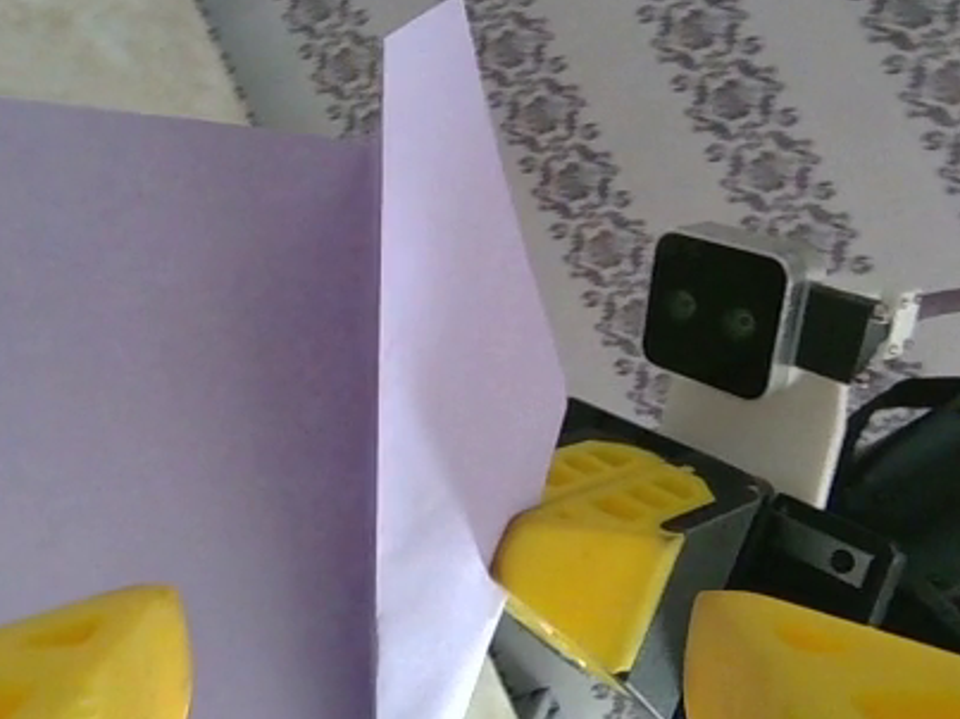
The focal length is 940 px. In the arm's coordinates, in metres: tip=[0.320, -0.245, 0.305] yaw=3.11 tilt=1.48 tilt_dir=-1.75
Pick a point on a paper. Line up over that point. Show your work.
Paper: pixel (163, 405)
Spot straight below the gripper: left of the image
Error right in the image ≈ 0.006 m
Error up in the image ≈ 0.078 m
Image right, in the arm's axes = (cos(yaw), sin(yaw)) = (cos(3.11), sin(3.11)) = (-1.000, 0.032)
Image up, in the arm's axes = (-sin(yaw), cos(yaw)) = (-0.032, -1.000)
Move = error right · image right + error up · image up = 0.006 · (-1.000, 0.032) + 0.078 · (-0.032, -1.000) = (-0.008, -0.078) m
New position = tip + move = (0.320, -0.245) + (-0.008, -0.078) = (0.312, -0.323) m
Distance to move = √((-0.008)² + (-0.078)²) = 0.078 m
Lined up before moving (within 0.02 m)? 0.078 ≥ 0.02, so no
